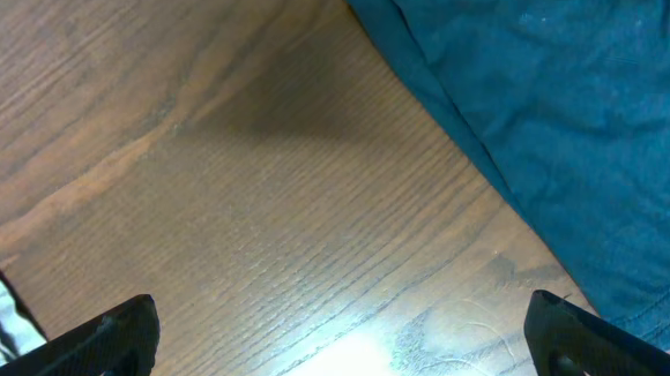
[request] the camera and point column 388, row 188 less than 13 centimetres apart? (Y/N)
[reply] N.
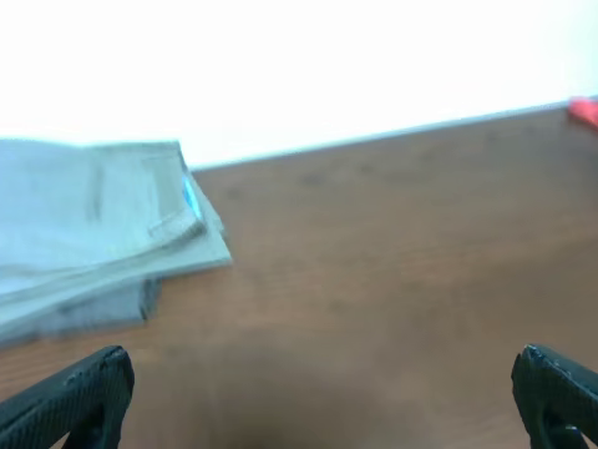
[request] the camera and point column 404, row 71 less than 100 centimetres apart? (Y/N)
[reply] Y.
